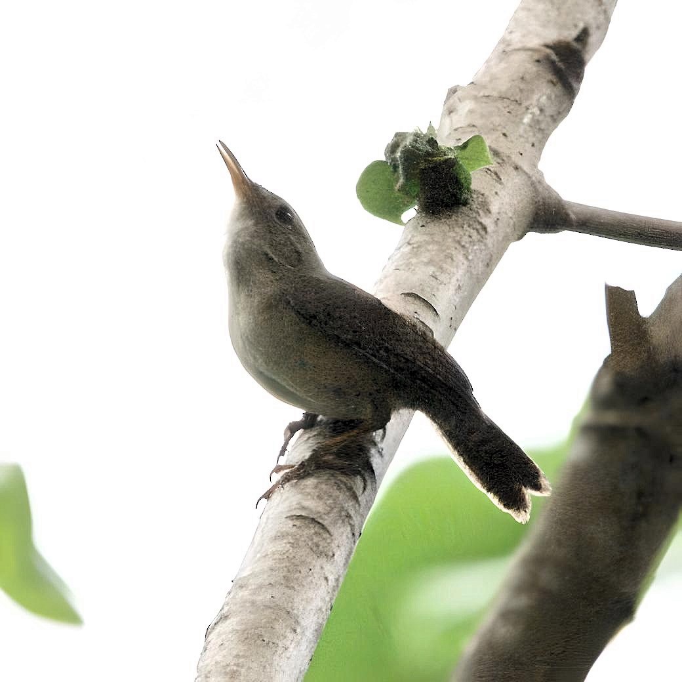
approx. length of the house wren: 10 cm.
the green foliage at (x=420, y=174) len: 3 cm.
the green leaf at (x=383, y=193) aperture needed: 1 cm.
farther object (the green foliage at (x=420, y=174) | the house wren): The green foliage.
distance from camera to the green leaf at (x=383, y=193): 34 cm.
